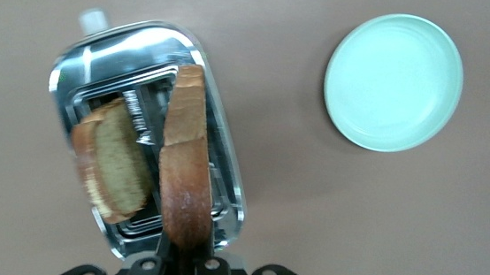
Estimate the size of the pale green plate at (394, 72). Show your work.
Real size ≈ 20.0 cm
Opposite edges: (325, 82), (462, 82)
Size in the image = 462 - 325 = 137 px
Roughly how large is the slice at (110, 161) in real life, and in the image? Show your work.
Real size ≈ 10.3 cm
Opposite edges: (92, 112), (130, 216)
Size in the image = √((130 - 92)² + (216 - 112)²) = 111 px
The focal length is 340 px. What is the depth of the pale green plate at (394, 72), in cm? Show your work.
Depth = focal length · real size / size in the image = 340 · 20.0 / 137 = 49.6 cm
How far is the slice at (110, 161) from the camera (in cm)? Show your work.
Depth = focal length · real size / size in the image = 340 · 10.3 / 111 = 31.5 cm
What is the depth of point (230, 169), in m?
0.348
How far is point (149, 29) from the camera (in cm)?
31.4
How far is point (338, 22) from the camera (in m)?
0.493
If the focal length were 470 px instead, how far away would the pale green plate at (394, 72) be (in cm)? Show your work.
Depth = focal length · real size / size in the image = 470 · 20.0 / 137 = 68.6 cm
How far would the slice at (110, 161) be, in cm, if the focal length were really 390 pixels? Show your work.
Depth = focal length · real size / size in the image = 390 · 10.3 / 111 = 36.2 cm
